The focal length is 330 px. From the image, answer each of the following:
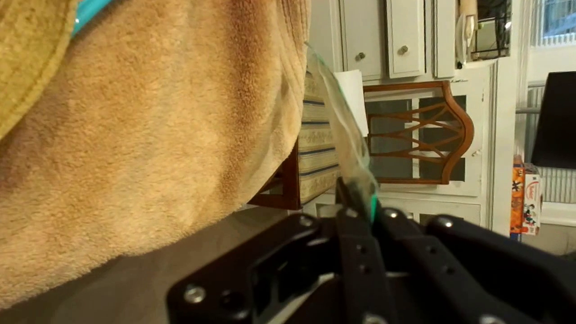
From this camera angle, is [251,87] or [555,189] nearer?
[251,87]

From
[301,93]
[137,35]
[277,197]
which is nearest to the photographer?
[137,35]

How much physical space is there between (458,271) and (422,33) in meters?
1.43

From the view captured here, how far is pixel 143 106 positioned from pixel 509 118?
4.684ft

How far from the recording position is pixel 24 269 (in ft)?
0.56

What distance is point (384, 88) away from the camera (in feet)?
4.75

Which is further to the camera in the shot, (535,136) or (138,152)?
(535,136)

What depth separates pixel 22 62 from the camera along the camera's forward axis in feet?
0.42

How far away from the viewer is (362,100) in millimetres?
1376

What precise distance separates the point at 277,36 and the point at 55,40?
19.1cm

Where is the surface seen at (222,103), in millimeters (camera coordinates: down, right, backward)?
(-52, -59, -287)

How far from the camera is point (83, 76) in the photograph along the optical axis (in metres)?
0.19

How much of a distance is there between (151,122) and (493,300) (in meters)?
0.21

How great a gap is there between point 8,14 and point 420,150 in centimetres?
147.1

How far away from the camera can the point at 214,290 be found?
0.283 feet

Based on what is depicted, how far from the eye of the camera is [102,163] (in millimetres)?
198

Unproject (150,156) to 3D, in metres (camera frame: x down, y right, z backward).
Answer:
(-0.005, -0.096, -0.226)

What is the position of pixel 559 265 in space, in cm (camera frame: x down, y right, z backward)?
(3.0, 7.9, -9.7)

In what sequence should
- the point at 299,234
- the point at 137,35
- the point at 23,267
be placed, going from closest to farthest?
the point at 299,234
the point at 23,267
the point at 137,35

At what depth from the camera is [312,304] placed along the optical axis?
85 millimetres

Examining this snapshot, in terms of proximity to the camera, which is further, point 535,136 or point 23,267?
point 535,136

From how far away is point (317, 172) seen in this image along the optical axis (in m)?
1.24

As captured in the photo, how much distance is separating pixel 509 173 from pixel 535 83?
539mm
